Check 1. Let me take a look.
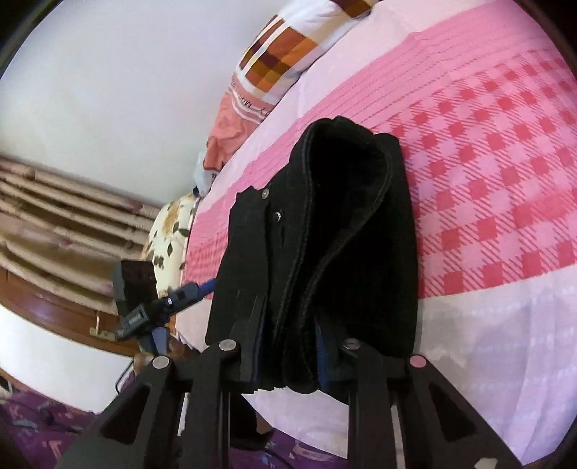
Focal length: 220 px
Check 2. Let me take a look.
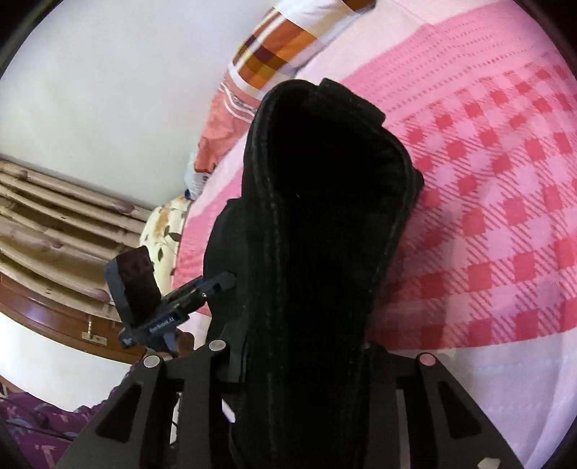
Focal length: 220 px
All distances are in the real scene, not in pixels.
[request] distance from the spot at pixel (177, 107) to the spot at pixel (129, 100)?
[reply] 18.6 cm.
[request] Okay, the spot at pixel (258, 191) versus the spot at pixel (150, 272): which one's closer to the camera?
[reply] The spot at pixel (258, 191).
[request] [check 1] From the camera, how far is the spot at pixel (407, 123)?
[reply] 13.9 cm.
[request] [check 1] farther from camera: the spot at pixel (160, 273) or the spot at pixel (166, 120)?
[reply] The spot at pixel (160, 273).
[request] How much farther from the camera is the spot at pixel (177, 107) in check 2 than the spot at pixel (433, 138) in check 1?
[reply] 44.2 cm.
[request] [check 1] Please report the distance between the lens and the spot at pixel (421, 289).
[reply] 10.8 cm.
